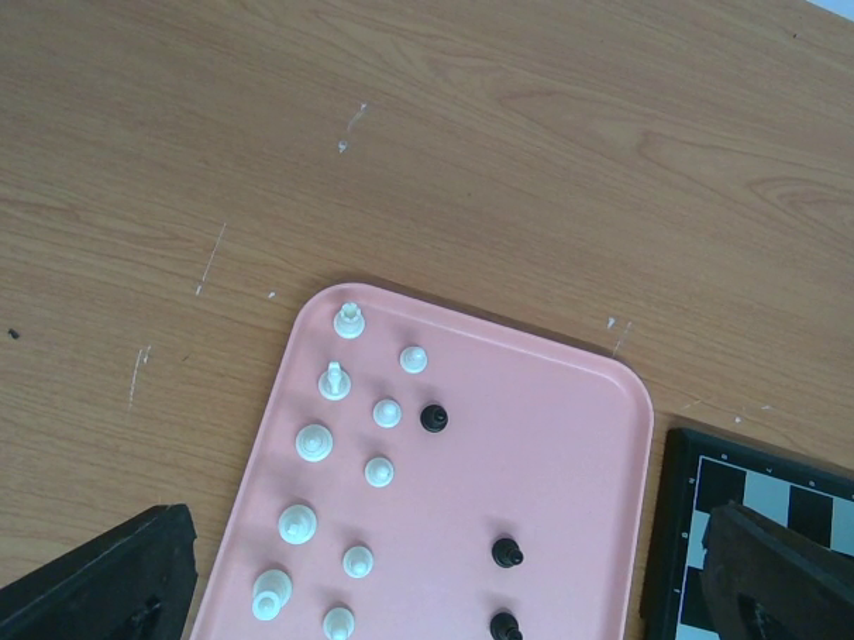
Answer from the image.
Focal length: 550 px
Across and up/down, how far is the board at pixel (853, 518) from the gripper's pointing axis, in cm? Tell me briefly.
You'd move 25.5 cm right and 17.4 cm down.
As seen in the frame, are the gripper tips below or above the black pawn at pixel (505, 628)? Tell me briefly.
The gripper tips appear above the black pawn at pixel (505, 628) in the frame.
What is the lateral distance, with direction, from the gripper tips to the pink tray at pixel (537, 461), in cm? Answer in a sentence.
The horizontal offset in the image from the tool tip to the pink tray at pixel (537, 461) is 5.2 cm right.
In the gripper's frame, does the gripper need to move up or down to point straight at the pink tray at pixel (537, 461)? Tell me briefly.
It's down.
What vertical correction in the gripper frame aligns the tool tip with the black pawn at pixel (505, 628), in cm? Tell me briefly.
Move 19.0 cm down.
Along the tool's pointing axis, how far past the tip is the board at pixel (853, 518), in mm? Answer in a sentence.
The approach-axis offset between the TCP and the board at pixel (853, 518) is 195 mm.
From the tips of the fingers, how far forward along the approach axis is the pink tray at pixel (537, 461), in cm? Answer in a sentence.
Counting only the direction the gripper points, the pink tray at pixel (537, 461) is ahead of the jaw tips by 19.3 cm.
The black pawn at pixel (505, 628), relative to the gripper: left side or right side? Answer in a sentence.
To reach the black pawn at pixel (505, 628), the hand has to go right.
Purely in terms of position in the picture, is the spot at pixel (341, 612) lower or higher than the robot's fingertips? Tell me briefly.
In the picture, the spot at pixel (341, 612) appears lower than the robot's fingertips.
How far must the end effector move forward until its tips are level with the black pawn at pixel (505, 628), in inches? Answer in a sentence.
Along the gripper's pointing direction, the black pawn at pixel (505, 628) lies ahead of the fingertips by 5.1 in.
